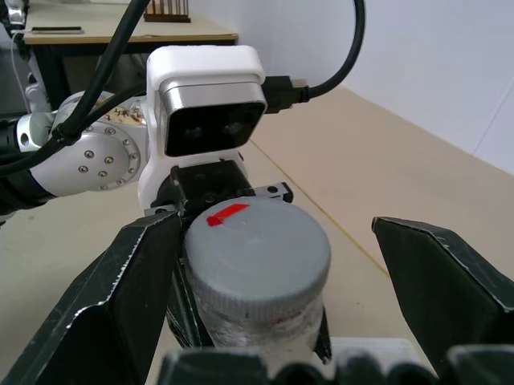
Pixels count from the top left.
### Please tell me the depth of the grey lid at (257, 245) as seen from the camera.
Around 9.9 centimeters.

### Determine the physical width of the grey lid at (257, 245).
Just about 4.4 centimeters.

